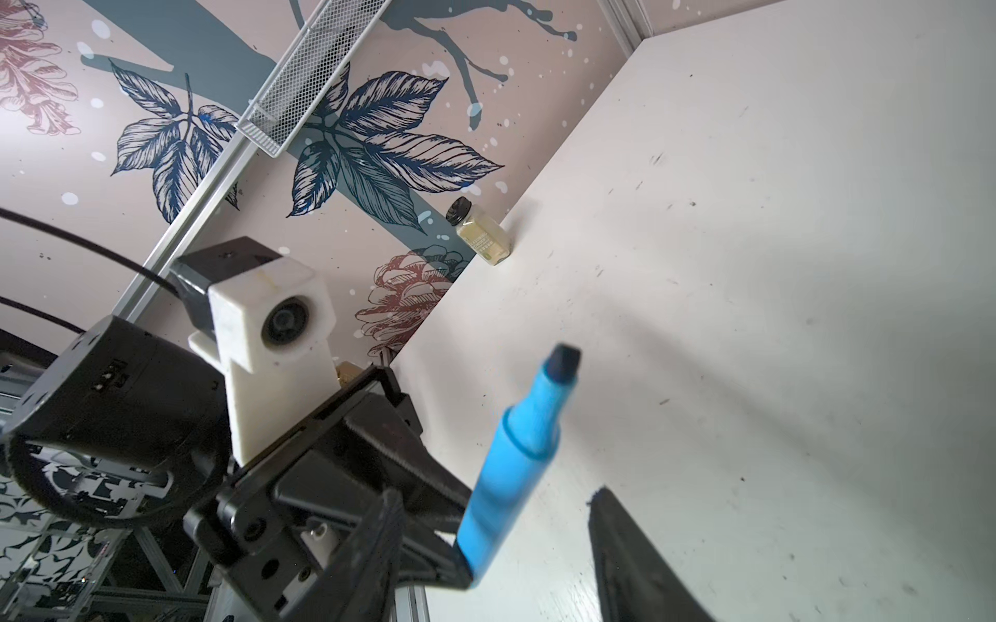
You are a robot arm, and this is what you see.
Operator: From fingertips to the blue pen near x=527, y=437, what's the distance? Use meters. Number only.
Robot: 0.029
